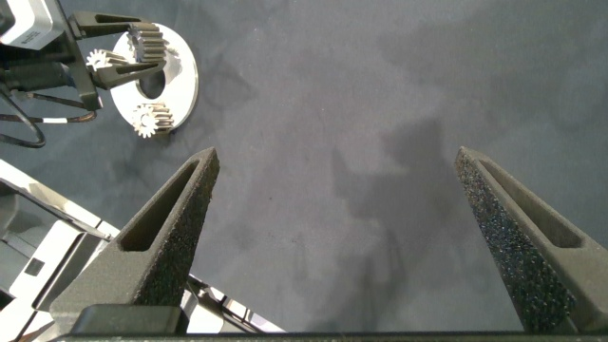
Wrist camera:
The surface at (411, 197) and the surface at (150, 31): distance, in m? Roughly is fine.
I get 0.35 meters.

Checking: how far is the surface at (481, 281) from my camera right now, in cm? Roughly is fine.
The surface at (481, 281) sits about 32 centimeters away.

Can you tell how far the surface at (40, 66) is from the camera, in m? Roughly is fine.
Close to 0.28 meters.

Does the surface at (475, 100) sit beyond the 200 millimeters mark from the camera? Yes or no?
Yes

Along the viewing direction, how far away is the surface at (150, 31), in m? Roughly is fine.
Roughly 0.36 meters.

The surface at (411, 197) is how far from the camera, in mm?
It's roughly 328 millimeters from the lens.

